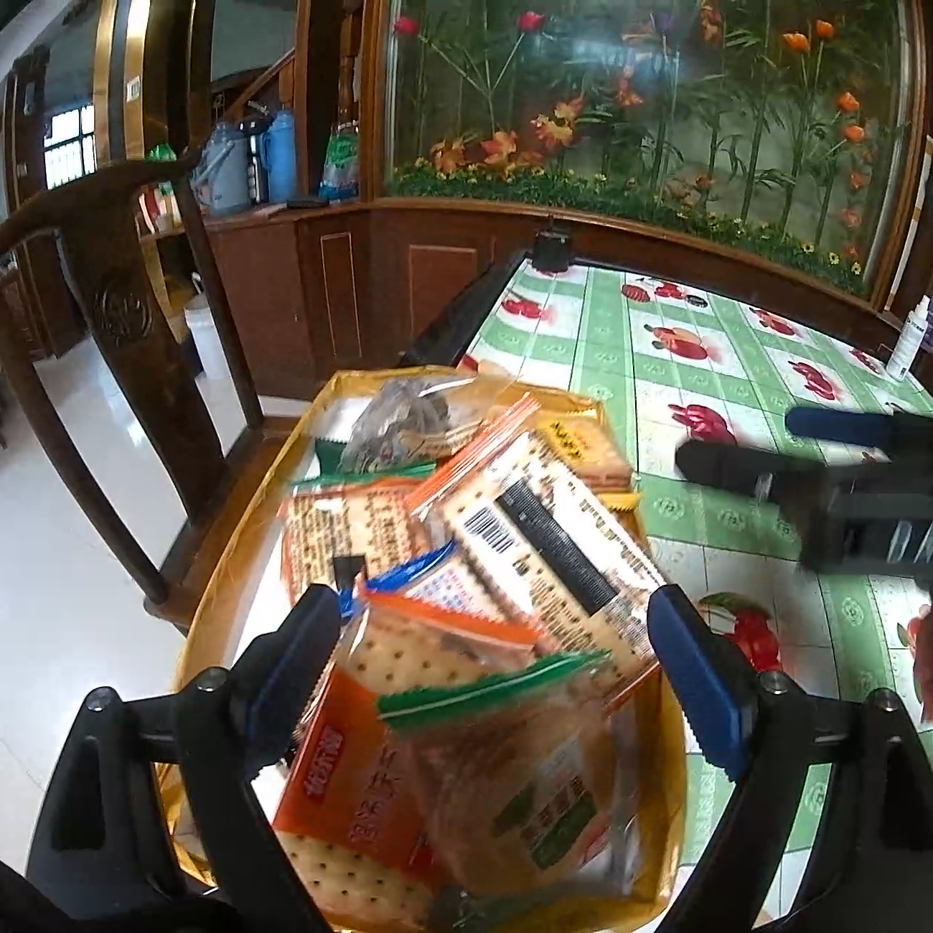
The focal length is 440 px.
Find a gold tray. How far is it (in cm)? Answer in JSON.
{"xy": [257, 509], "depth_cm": 19.1}
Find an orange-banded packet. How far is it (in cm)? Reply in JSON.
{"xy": [548, 532], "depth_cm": 16.8}
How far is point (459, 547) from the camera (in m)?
0.17
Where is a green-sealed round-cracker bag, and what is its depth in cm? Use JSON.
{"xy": [534, 776], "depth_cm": 10.9}
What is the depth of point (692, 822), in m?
0.14
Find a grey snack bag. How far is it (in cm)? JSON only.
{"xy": [405, 424], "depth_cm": 22.5}
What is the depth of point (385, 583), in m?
0.16
